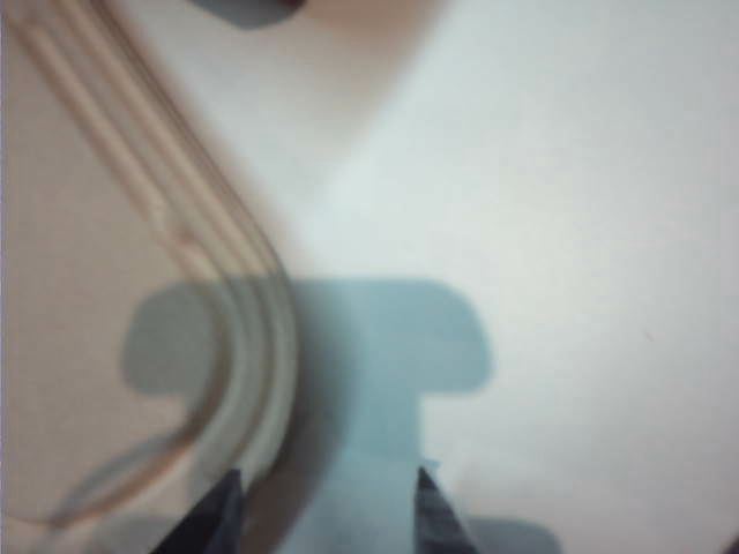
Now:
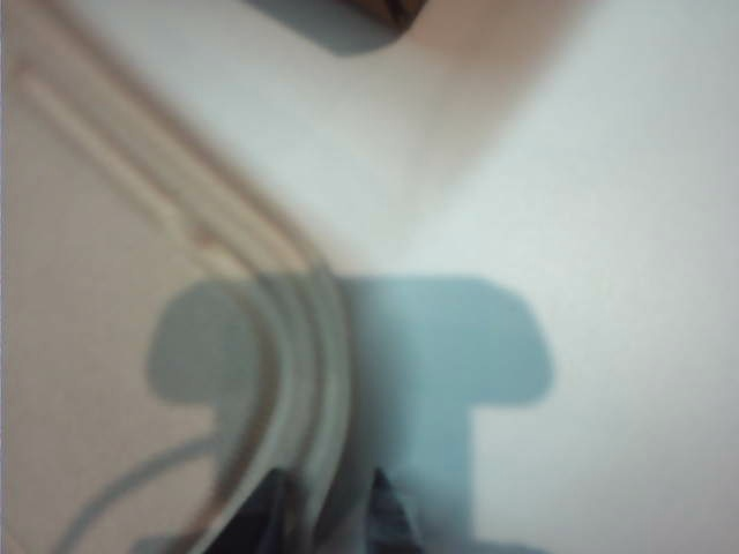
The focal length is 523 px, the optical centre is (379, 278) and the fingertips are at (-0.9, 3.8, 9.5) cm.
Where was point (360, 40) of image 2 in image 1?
[262, 16]
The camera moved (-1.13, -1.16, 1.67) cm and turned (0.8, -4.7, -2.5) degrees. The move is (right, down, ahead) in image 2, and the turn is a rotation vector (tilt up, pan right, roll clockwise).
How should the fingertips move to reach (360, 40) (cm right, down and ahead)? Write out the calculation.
Match in image 1: (262, 16)
Lens distortion: small
With the camera's turn undone = (262, 16) rotated by (-0.8, 4.7, 2.5) degrees = (318, 25)
Shift in x = 318 - 360 = -42 px
Pixels from centre = 318 - 379 = -61 px
Depth = (focal length * move right - pixels from centre * move ahead) / shift = (523 * (-1.13) - (-61) * 1.67) / (-42) = (-590.99 - (-101.87)) / (-42) = -489.12 / (-42) = 11.6 cm
Right of the camera = (x - centre x) * depth / focal length = (360 - 379) * 11.6 / 523 = -0.4 cm
Down from the camera = (y - centre y) * depth / focal length = (40 - 278) * 11.6 / 523 = -5.3 cm
From the fingertips = (right, down, depth) - fingertips = (-0.4, -5.3, 11.6) - (-0.9, 3.8, 9.5) = (0.5, -9.1, 2.1) cm
Between the fingers? no
